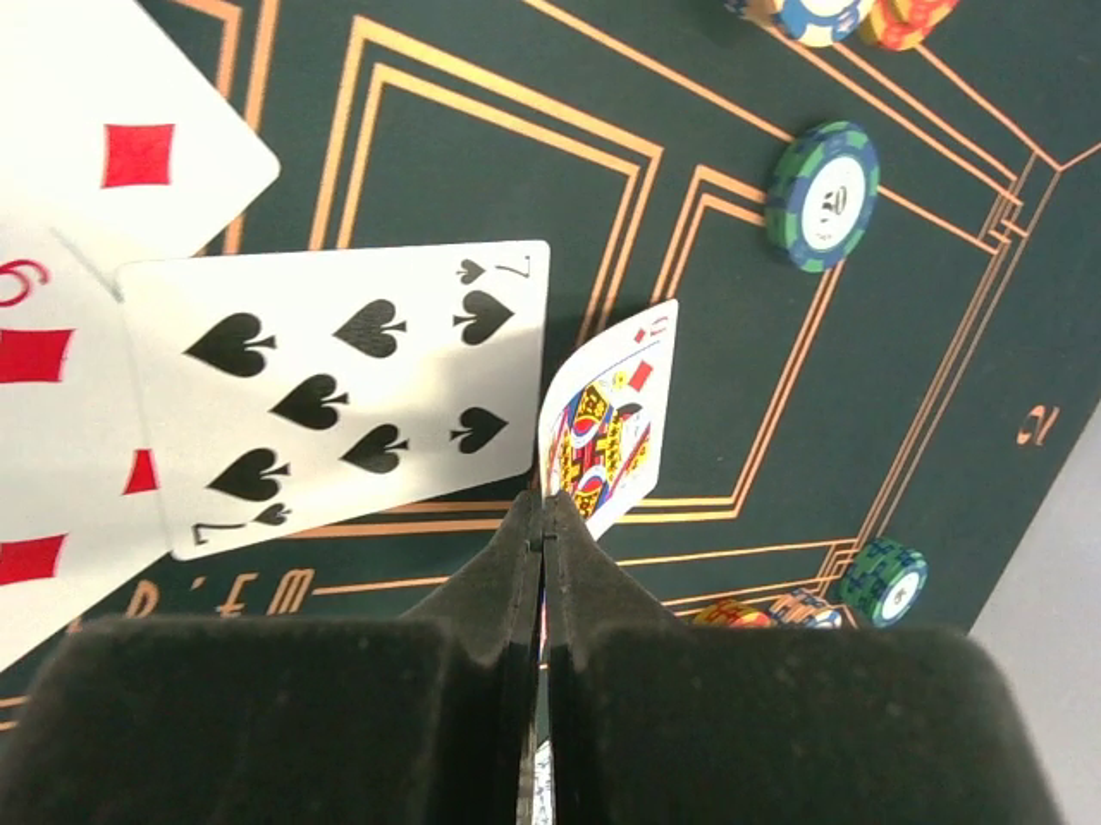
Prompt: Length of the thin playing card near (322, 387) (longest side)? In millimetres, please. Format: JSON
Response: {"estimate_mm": 87}

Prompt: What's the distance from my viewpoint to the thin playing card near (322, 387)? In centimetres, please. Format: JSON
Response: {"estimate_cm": 14.3}

